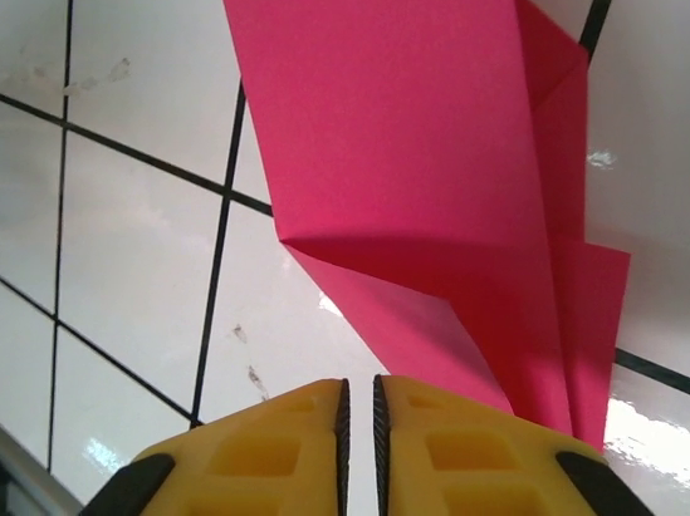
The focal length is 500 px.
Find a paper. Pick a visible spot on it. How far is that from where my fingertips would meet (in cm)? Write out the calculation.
Where the fingertips would meet: at (362, 403), depth ≈ 9.3 cm
Paper: at (422, 165), depth ≈ 12.2 cm
Forward = object depth − fingertip depth = 12.2 − 9.3 = 2.9 cm
Right of the fingertips ≈ 1.5 cm
Down from the fingertips ≈ -4.8 cm
Straight-line distance = √(forward² + right² + down²) = √(2.9² + 1.5² + (-4.8)²) = 5.8 cm
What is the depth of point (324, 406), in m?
0.076
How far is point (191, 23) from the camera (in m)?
0.173
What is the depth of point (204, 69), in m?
0.173
